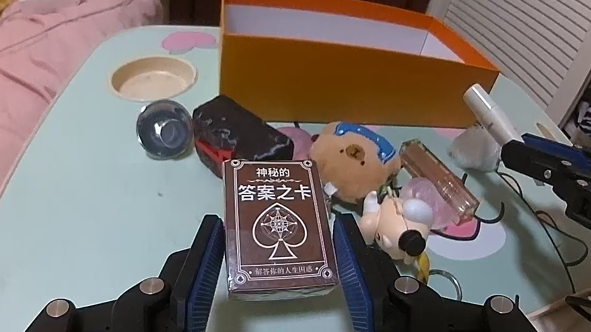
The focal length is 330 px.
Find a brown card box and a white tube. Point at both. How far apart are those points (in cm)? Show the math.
Brown card box: pixel (280, 251), depth: about 10.6 cm
White tube: pixel (489, 112), depth: about 17.9 cm
Offset in the image plane: about 14.7 cm
Depth offset = 17.9 - 10.6 = 7.3 cm
Straight-line distance = sqrt(offset in the image plane^2 + depth offset^2) = sqrt(14.7^2 + 7.3^2) = 16.4 cm
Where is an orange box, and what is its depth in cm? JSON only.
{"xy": [312, 57], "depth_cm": 19.9}
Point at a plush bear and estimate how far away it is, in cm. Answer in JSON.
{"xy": [356, 160], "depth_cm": 17.2}
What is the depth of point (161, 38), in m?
0.324
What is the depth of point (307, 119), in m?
0.233
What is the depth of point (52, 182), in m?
0.161
